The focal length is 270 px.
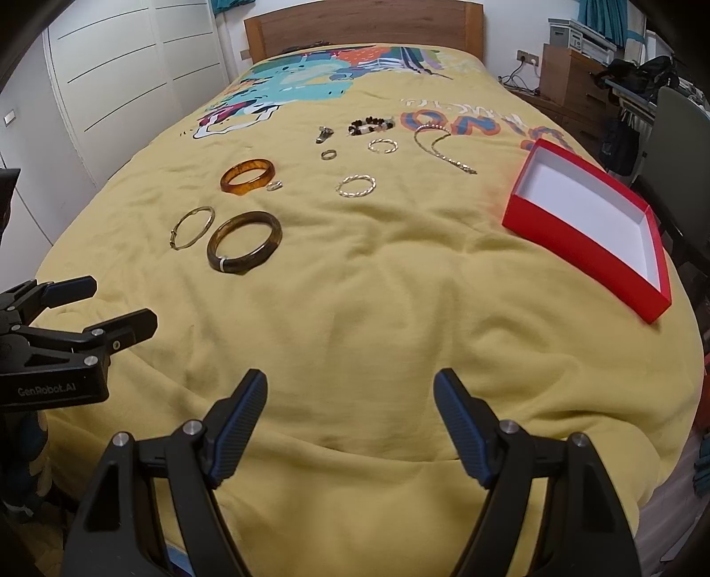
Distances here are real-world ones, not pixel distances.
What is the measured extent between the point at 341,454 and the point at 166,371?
0.15 m

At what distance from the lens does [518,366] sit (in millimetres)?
144

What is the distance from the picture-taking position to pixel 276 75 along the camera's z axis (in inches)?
39.12

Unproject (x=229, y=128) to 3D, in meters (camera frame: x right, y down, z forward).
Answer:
(-0.278, -0.388, 0.487)

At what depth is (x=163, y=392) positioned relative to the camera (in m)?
0.17

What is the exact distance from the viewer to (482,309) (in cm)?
16.2

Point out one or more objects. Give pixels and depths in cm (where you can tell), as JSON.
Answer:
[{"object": "yellow printed blanket", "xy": [355, 310], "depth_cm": 18.0}, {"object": "brown wooden headboard", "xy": [355, 26]}]

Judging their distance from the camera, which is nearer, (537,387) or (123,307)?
(537,387)

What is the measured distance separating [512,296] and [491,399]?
0.08 meters

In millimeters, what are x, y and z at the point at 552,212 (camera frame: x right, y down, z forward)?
(227, -97, 234)

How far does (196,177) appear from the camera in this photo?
0.35 metres

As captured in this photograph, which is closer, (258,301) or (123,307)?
(258,301)

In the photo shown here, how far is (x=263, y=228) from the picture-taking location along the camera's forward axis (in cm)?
24.8

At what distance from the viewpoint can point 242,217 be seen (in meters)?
0.26

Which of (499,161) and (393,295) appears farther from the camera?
(499,161)

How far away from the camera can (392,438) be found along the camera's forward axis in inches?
5.73

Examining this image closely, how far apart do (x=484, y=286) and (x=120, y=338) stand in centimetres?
23.7

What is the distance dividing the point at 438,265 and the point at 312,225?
0.12 metres
